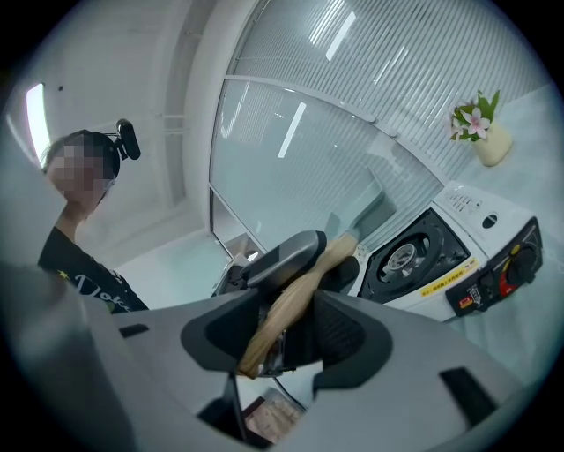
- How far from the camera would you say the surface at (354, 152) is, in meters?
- 0.481 m
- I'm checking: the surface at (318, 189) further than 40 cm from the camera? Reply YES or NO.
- YES
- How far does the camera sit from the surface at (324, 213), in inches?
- 26.8 in
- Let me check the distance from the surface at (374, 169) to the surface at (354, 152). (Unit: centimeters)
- 10.7 cm
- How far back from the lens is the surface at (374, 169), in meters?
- 0.459 m
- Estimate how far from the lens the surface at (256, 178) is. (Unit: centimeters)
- 91.3 cm
